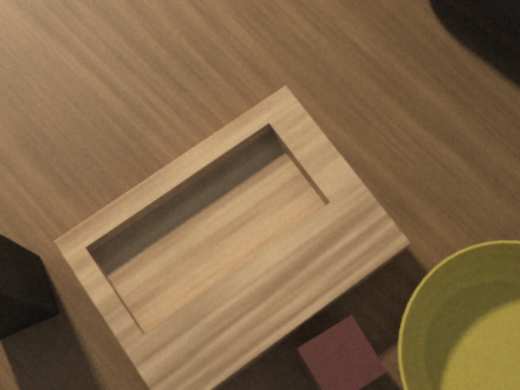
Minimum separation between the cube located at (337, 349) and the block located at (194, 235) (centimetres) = 0.7
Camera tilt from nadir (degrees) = 15
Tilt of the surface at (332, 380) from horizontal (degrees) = 0
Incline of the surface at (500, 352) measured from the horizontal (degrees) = 0
